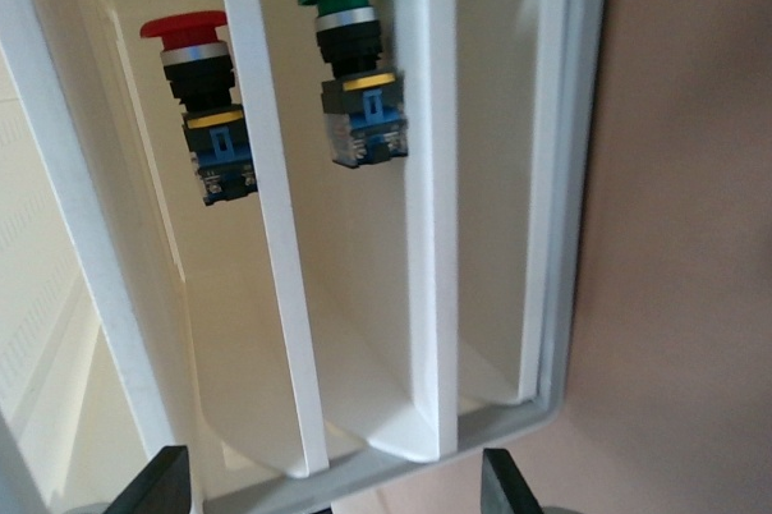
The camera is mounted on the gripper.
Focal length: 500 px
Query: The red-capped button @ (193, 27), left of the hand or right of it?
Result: Left, I think.
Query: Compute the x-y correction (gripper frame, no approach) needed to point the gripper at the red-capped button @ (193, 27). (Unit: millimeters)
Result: It's 60 millimeters to the left and 164 millimeters up.
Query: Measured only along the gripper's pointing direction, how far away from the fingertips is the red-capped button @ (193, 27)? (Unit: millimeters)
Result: Estimated 50 millimeters.
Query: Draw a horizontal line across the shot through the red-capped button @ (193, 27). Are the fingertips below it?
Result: Yes.
